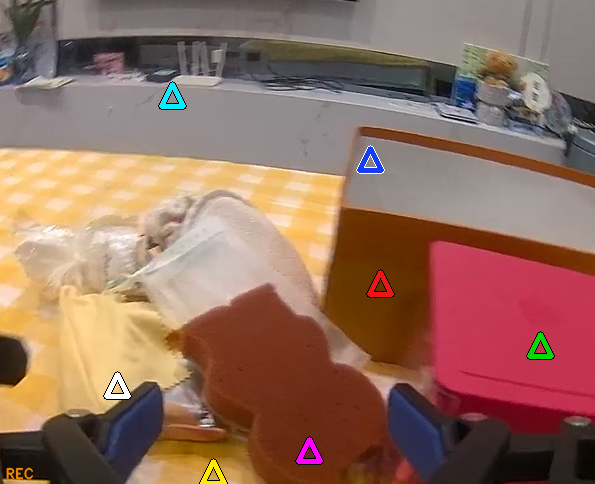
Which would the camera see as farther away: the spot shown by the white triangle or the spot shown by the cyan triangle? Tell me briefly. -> The spot shown by the cyan triangle is more distant.
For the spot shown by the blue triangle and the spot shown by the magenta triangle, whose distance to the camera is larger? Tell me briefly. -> The spot shown by the blue triangle is further away.
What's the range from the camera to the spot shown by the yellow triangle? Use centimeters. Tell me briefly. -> Somewhere near 23.2 centimeters.
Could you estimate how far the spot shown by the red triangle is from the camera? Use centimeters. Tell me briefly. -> 29.7 centimeters.
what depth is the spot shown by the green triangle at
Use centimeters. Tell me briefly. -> Its depth is about 17.1 centimeters.
